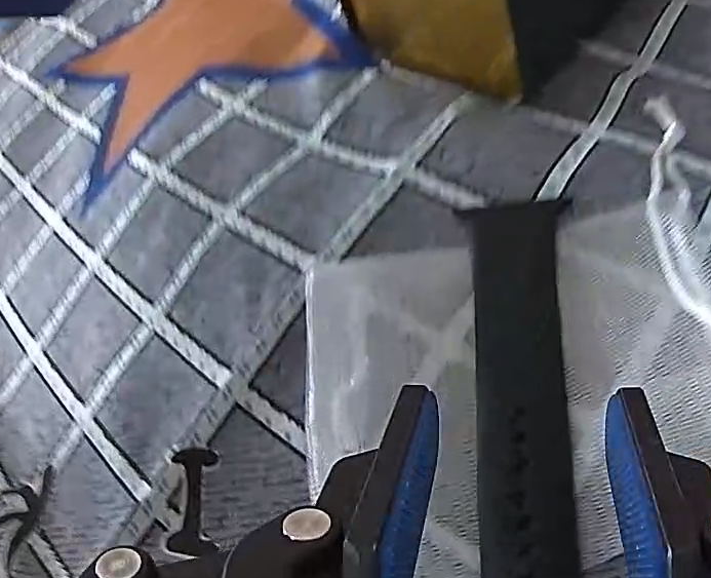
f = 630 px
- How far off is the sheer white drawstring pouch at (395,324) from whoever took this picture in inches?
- Estimated at 6.4 inches.
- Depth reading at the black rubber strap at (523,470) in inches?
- It's about 5.2 inches away.
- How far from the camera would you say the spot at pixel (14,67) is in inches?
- Roughly 12.9 inches from the viewpoint.
